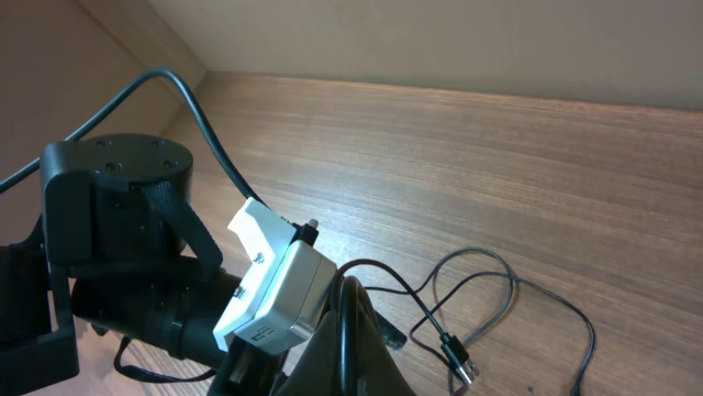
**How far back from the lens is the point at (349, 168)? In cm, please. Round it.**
Roughly 57 cm

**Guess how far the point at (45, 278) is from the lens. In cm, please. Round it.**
Roughly 20 cm

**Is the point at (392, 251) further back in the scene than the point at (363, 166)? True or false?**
False

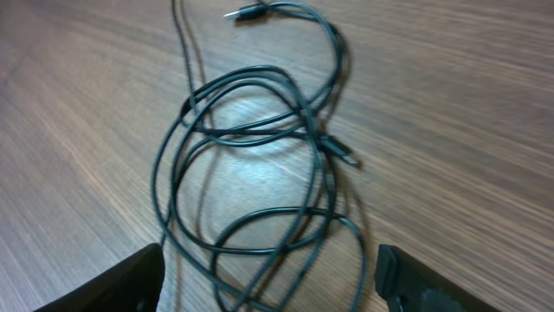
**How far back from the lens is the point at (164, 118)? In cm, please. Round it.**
Roughly 23 cm

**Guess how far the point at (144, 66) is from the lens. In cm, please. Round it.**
Roughly 26 cm

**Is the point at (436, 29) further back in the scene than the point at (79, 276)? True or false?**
False

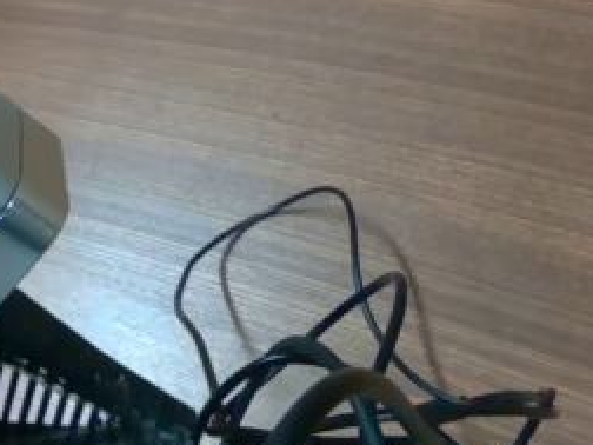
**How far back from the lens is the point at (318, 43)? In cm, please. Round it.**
Roughly 49 cm

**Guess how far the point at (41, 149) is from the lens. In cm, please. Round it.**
Roughly 13 cm

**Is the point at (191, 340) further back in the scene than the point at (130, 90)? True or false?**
False

